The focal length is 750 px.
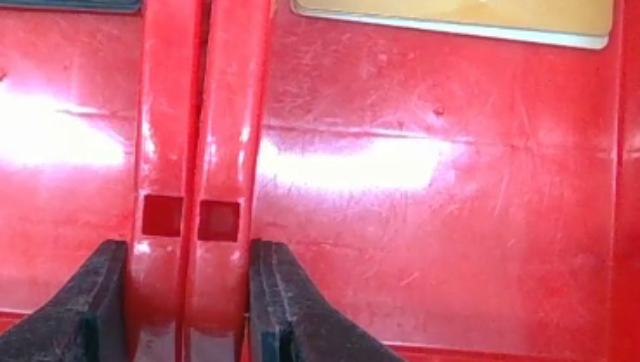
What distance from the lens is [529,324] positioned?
0.697 feet

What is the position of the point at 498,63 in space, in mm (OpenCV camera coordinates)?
(48, -33, 213)

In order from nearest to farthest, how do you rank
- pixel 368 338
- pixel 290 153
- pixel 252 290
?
pixel 368 338 < pixel 252 290 < pixel 290 153

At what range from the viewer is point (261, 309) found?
4.29 inches

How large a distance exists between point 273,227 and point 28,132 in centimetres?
7.3

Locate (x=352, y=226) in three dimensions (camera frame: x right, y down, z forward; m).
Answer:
(0.008, 0.012, 0.207)

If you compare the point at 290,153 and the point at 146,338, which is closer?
the point at 146,338

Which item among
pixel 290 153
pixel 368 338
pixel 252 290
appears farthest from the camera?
pixel 290 153

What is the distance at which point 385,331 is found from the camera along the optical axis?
8.19 inches

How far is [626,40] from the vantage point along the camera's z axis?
0.22m

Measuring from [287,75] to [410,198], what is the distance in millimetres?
47

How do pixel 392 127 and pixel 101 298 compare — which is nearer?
pixel 101 298

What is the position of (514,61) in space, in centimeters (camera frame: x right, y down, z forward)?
(5.3, -3.3, 21.4)

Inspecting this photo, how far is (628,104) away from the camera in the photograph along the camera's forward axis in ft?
0.71

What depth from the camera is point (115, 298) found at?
0.11 metres

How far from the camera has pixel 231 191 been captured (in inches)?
5.13

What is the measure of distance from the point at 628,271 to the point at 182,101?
0.454 feet

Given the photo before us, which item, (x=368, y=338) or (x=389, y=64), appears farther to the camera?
(x=389, y=64)

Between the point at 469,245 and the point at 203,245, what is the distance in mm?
101

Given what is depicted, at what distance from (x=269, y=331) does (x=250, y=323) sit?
3.4 cm

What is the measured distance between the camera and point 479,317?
211 millimetres

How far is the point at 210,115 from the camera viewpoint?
13.1 cm

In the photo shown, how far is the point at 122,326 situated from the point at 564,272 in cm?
13.6
